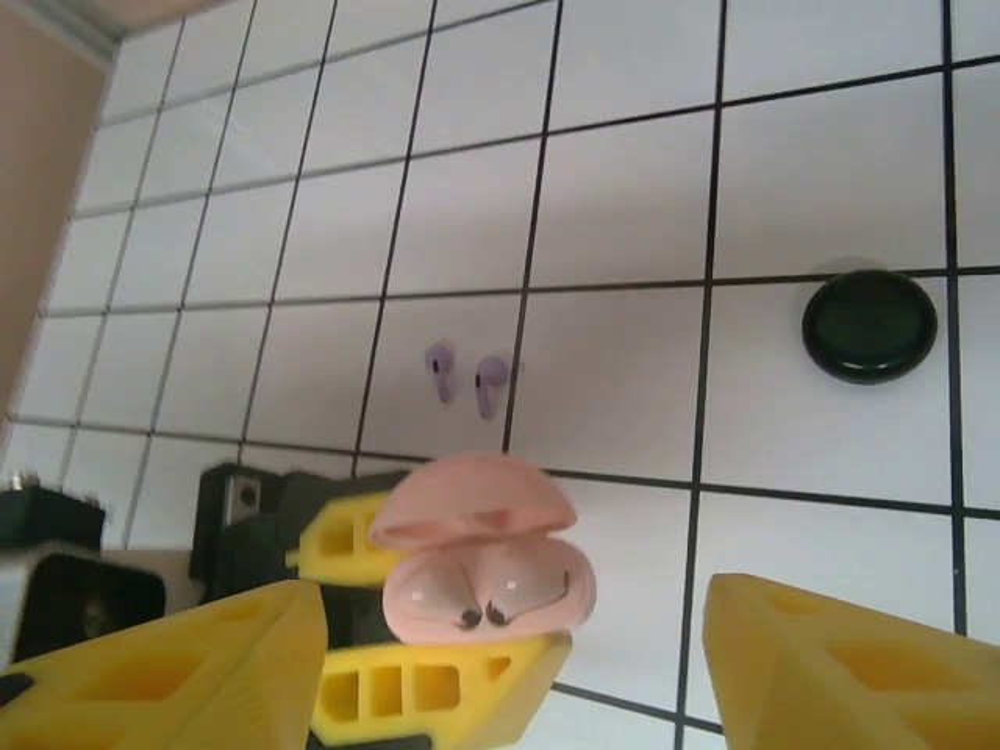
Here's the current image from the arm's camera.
[INFO] lateral correction for the black round disc @ [869, 321]: right
[INFO] gripper tip distance to the pink charging case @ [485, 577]: 1.6 inches
